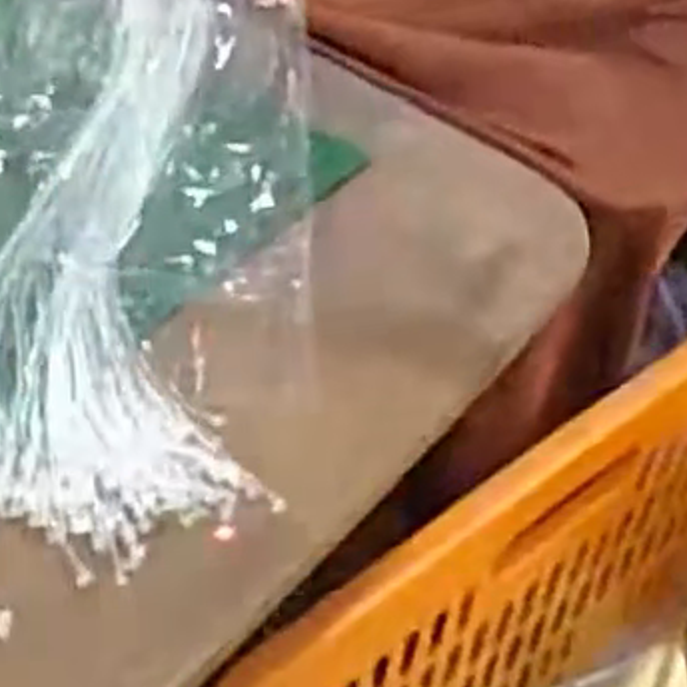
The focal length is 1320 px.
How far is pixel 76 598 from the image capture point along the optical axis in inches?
17.62

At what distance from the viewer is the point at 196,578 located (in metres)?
0.457

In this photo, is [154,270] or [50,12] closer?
[154,270]

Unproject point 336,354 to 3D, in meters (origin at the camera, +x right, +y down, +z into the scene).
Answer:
(-0.003, 0.004, 0.511)

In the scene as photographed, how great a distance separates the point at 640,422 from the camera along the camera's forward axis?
70.5 centimetres

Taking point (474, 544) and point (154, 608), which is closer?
point (154, 608)

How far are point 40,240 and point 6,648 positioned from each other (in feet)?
0.561

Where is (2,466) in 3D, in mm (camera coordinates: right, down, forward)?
(-121, 44, 472)

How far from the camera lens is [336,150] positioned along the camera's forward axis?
1.918 ft

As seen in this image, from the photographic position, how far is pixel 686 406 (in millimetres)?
729

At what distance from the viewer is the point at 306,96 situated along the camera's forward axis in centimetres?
60.8

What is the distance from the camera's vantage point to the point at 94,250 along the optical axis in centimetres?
52.5

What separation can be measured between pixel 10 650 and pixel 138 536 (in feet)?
0.183

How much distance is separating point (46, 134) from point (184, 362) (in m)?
0.151

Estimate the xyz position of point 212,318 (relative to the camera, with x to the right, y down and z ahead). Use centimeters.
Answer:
(-5.1, -1.0, 51.2)

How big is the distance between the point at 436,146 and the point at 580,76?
0.486 feet

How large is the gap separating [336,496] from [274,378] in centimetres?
5.3

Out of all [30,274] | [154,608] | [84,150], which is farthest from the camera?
[84,150]

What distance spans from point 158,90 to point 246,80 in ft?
0.136

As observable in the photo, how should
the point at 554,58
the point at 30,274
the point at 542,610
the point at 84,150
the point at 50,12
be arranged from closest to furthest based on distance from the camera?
the point at 30,274 < the point at 84,150 < the point at 50,12 < the point at 554,58 < the point at 542,610

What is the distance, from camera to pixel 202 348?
1.653 feet

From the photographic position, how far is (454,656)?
2.361 ft

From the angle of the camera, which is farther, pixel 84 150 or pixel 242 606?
pixel 84 150
